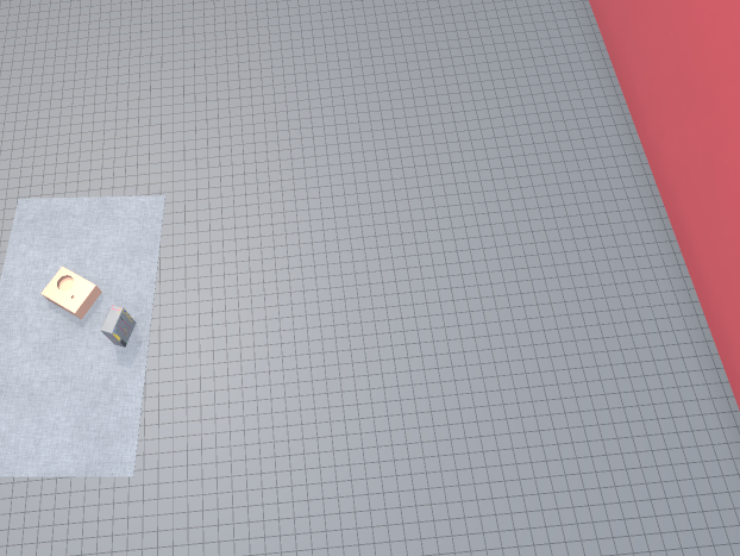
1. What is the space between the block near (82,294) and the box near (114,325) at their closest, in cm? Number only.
6
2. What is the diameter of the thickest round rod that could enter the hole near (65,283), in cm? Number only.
3
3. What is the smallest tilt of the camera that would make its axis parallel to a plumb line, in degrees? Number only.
24
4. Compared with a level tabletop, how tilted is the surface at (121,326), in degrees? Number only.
89
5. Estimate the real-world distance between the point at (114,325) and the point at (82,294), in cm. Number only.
10
